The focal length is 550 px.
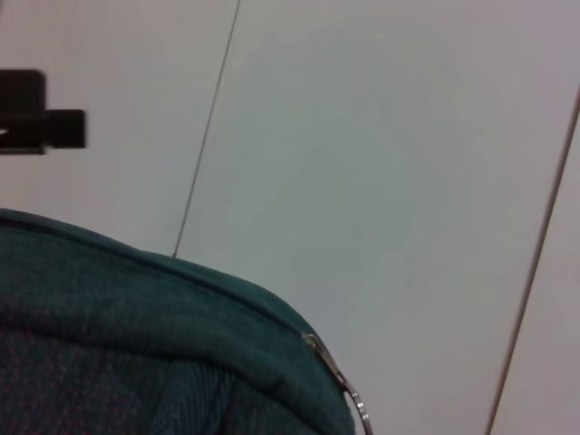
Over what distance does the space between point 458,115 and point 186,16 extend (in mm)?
311

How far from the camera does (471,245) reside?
35.5 cm

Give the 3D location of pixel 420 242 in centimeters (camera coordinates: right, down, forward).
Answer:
(8.6, 1.6, 37.7)

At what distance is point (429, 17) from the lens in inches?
15.24

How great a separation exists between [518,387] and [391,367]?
0.084 m

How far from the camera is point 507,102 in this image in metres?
0.350

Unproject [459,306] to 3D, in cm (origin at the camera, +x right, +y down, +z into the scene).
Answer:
(10.5, 5.7, 35.6)

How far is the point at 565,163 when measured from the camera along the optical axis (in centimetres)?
32.6

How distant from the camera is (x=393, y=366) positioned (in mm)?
379

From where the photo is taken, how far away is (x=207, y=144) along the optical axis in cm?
51.7

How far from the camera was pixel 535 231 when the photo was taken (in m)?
0.333

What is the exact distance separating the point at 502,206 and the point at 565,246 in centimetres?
4.4

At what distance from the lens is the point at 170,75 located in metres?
0.554

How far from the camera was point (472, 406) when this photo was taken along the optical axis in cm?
34.3

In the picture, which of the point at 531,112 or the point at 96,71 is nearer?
the point at 531,112

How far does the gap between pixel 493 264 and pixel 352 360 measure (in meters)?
0.122

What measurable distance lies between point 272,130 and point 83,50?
0.320 meters

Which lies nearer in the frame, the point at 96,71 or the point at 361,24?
the point at 361,24

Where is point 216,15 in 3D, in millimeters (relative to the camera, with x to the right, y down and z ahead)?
(-75, -192, 522)

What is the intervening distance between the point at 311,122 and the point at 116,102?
267 millimetres
